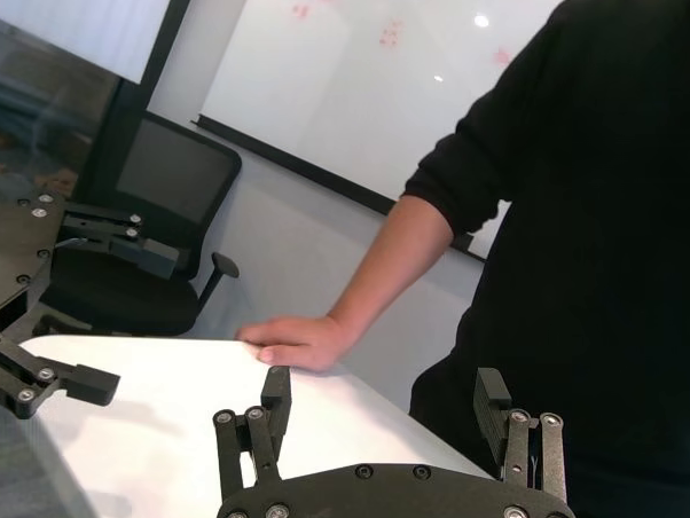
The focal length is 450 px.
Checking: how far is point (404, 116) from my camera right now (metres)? 1.46 meters
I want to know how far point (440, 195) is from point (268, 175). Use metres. 1.29 meters
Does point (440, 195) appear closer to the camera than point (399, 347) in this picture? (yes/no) Yes
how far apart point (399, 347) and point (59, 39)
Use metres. 1.92 meters
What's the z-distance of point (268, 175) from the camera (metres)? 1.76 meters
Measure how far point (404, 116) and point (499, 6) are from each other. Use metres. 0.41 meters
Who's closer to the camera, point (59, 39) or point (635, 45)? Point (635, 45)
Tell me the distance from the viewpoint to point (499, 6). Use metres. 1.32 meters
